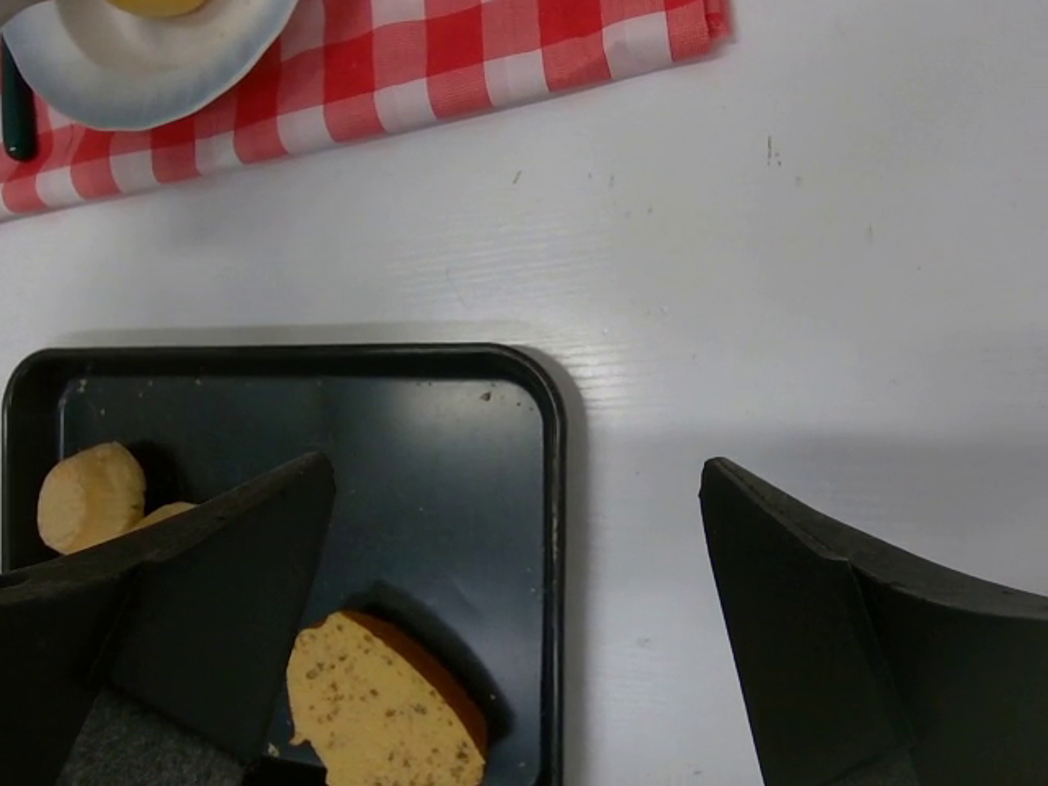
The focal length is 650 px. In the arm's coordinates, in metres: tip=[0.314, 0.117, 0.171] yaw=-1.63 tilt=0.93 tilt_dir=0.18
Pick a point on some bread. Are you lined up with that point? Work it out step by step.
Bread: pixel (387, 719)
Going straight down, the gripper lands at: (629, 438)
Error right in the picture ≈ -0.111 m
Error up in the picture ≈ -0.136 m
Picture right, in the arm's axes = (cos(yaw), sin(yaw)) = (cos(-1.63), sin(-1.63)) = (-0.059, -0.998)
Picture up, in the arm's axes = (-sin(yaw), cos(yaw)) = (0.998, -0.059)
Move = error right × picture right + error up × picture up = -0.111 × (-0.059, -0.998) + (-0.136) × (0.998, -0.059) = (-0.129, 0.119) m
Goal = tip + move = (0.314, 0.117) + (-0.129, 0.119) = (0.185, 0.236) m
Distance to move = √((-0.129)² + 0.119²) = 0.176 m
Lined up (within 0.02 m)? 0.176 ≥ 0.02, so no
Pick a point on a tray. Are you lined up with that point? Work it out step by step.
Tray: pixel (442, 438)
Going straight down, the gripper lands at: (629, 438)
Error right in the picture ≈ -0.092 m
Error up in the picture ≈ -0.001 m
Picture right, in the arm's axes = (cos(yaw), sin(yaw)) = (cos(-1.63), sin(-1.63)) = (-0.059, -0.998)
Picture up, in the arm's axes = (-sin(yaw), cos(yaw)) = (0.998, -0.059)
Move = error right × picture right + error up × picture up = -0.092 × (-0.059, -0.998) + (-0.001) × (0.998, -0.059) = (0.004, 0.092) m
Goal = tip + move = (0.314, 0.117) + (0.004, 0.092) = (0.318, 0.209) m
Distance to move = √(0.004² + 0.092²) = 0.092 m
Lined up (within 0.02 m)? 0.092 ≥ 0.02, so no
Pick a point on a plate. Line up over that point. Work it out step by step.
Plate: pixel (115, 69)
Going straight down, the gripper lands at: (629, 438)
Error right in the picture ≈ -0.268 m
Error up in the picture ≈ 0.192 m
Picture right, in the arm's axes = (cos(yaw), sin(yaw)) = (cos(-1.63), sin(-1.63)) = (-0.059, -0.998)
Picture up, in the arm's axes = (-sin(yaw), cos(yaw)) = (0.998, -0.059)
Move = error right × picture right + error up × picture up = -0.268 × (-0.059, -0.998) + 0.192 × (0.998, -0.059) = (0.207, 0.256) m
Goal = tip + move = (0.314, 0.117) + (0.207, 0.256) = (0.521, 0.373) m
Distance to move = √(0.207² + 0.256²) = 0.329 m
Already lined up (within 0.02 m)? 0.329 ≥ 0.02, so no
